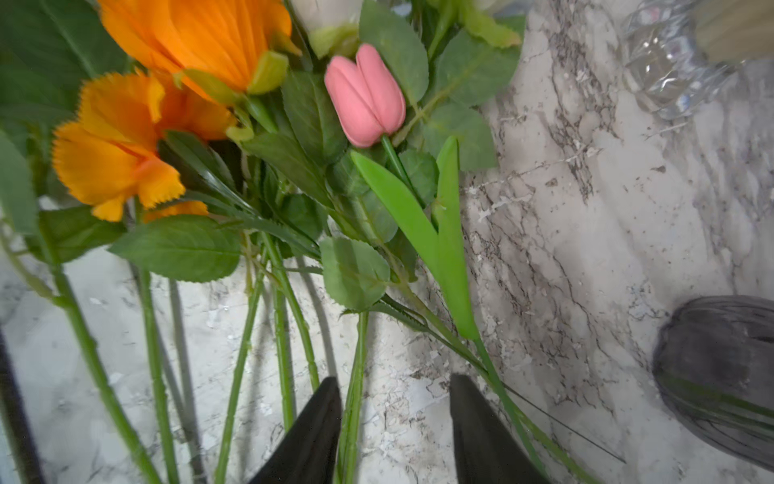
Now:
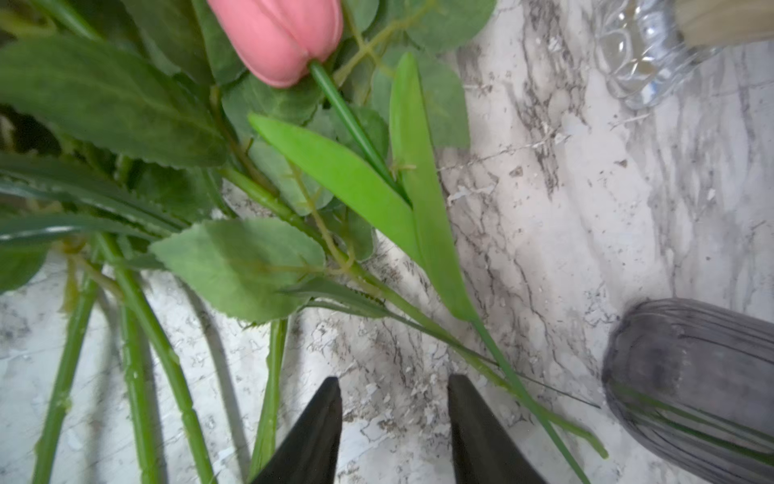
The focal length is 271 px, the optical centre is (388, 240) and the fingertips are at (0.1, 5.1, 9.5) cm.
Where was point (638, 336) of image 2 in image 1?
[691, 333]
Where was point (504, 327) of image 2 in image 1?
[546, 314]
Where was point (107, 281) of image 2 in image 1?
[268, 274]
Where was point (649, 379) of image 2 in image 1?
[709, 376]
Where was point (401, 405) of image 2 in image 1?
[457, 371]
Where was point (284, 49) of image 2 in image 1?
[370, 125]
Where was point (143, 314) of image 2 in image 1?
[288, 294]
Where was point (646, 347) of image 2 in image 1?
[702, 343]
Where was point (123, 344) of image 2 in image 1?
[275, 307]
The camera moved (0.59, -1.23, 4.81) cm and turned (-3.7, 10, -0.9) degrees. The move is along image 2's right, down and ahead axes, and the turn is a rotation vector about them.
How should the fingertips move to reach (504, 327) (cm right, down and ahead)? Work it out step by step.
Match in image 1: (546, 314)
Lens distortion: small
With the camera's turn undone = (546, 314) rotated by (3.7, -10, 0.9) degrees = (485, 292)
Shift in y = 292 - 327 = -35 px
Pixels from centre = 292 - 240 = 52 px
Depth = (focal length * move down - pixels from centre * move ahead) / shift = (271 * (-1.23) - 52 * 4.81) / (-35) = (-333.33 - 250.12) / (-35) = -583.45 / (-35) = 16.7 cm
Right of the camera ~ 7.1 cm
Down from the camera ~ 5.0 cm
Offset = (right, down, depth) - fingertips = (7.1, 5.0, 16.7) - (0.1, 5.1, 9.5) = (7.0, -0.1, 7.2) cm
If I closed now, would that point be between the fingertips? no
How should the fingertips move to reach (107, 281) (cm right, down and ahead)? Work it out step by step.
Match in image 1: (268, 274)
Lens distortion: small
With the camera's turn undone = (268, 274) rotated by (3.7, -10, 0.9) degrees = (207, 256)
Shift in x = 207 - 107 = 100 px
Pixels from centre = 207 - 388 = -181 px
Depth = (focal length * move right - pixels from centre * move ahead) / shift = (271 * 0.59 - (-181) * 4.81) / 100 = (159.89 - (-870.61)) / 100 = 1030.5 / 100 = 10.3 cm
Right of the camera = (x - centre x) * depth / focal length = (107 - 388) * 10.3 / 271 = -10.7 cm
Down from the camera = (y - centre y) * depth / focal length = (281 - 240) * 10.3 / 271 = 1.6 cm
Offset = (right, down, depth) - fingertips = (-10.7, 1.6, 10.3) - (0.1, 5.1, 9.5) = (-10.8, -3.5, 0.8) cm
If I closed now, would that point be between the fingertips? no
